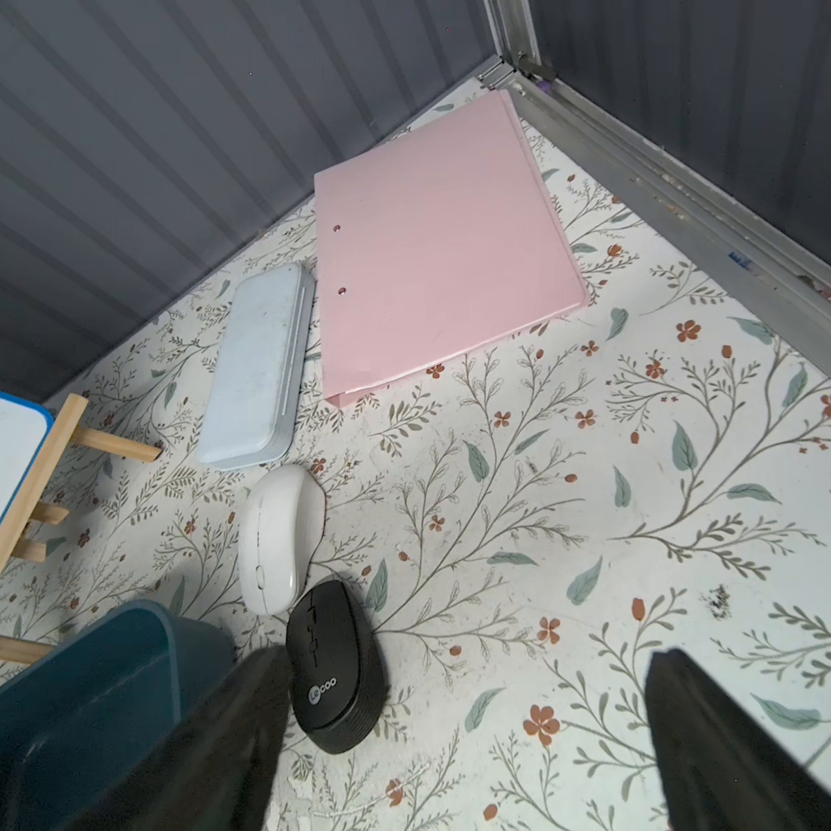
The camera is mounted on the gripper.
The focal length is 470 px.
- how far in front of the tool tip is the black mouse located at (x=336, y=690), along the approach
Answer in m. No need to be exact. Digits only.
= 0.12
- Suppose you drive the end effector forward by 0.13 m. Would you still come up short of the white mouse located at (x=281, y=526)?
= Yep.
- lateral delta fingertips to the black mouse located at (x=336, y=690)
Answer in m. No need to be exact. Digits only. Count right as positive.
= -0.08
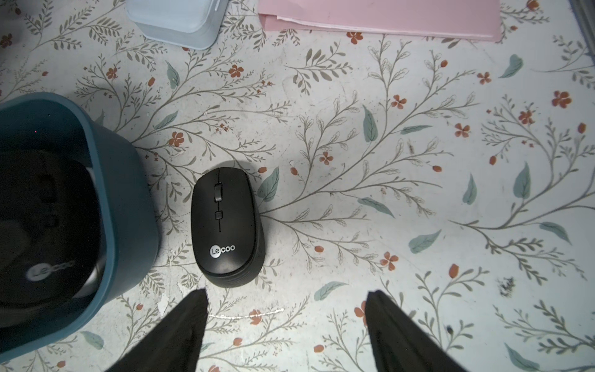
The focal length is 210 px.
- how far in front of the tool tip is the teal storage box located at (x=44, y=121), along the approach
Answer in m. No need to be exact. Digits only.
= 0.11
- Suppose you drive the end effector forward by 0.05 m. Would you still come up short of the black mouse located at (x=226, y=226)?
= Yep.
- lateral delta fingertips to the black mouse located at (x=226, y=226)
Answer in m. No need to be exact. Digits only. Count right as positive.
= -0.05
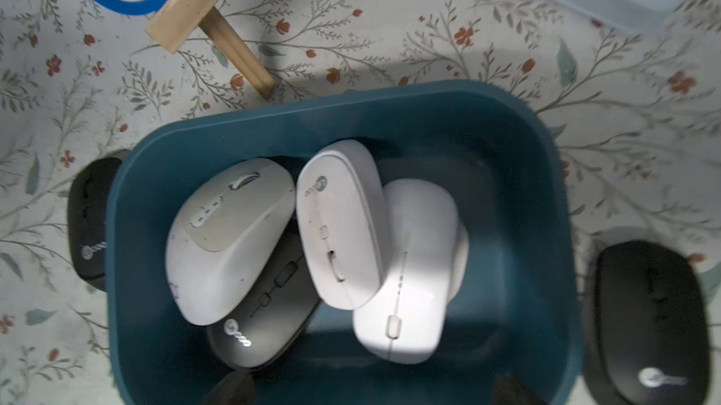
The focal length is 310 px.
- how far in front of the tool tip is the black mouse located at (x=645, y=306), along the approach
Answer in m. No need to be exact. Digits only.
= 0.07
- Suppose you drive the end effector forward by 0.2 m. Would you still come up short of the white mouse located at (x=228, y=225)?
= Nope.
- lateral delta fingertips to the white mouse located at (x=228, y=225)
Answer in m. No need to be exact. Digits only. Count right as positive.
= -0.09
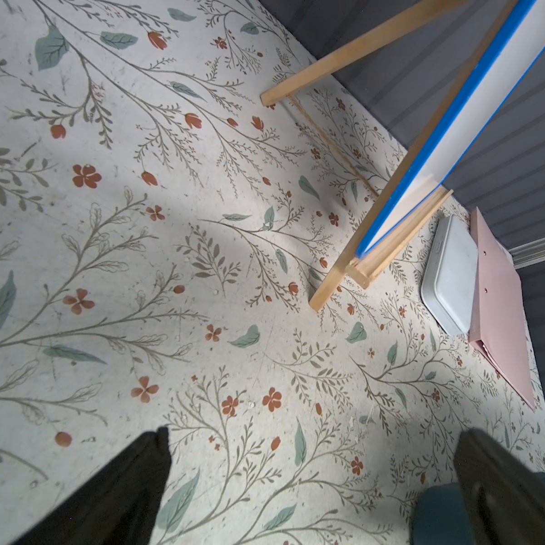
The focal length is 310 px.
- how far in front of the tool tip is the easel located at (x=364, y=269), along the approach
Answer in m. No need to be exact. Digits only.
= 0.14
- lateral delta fingertips to the easel located at (x=364, y=269)
Answer in m. No need to be exact. Digits only. Count right as positive.
= 0.04
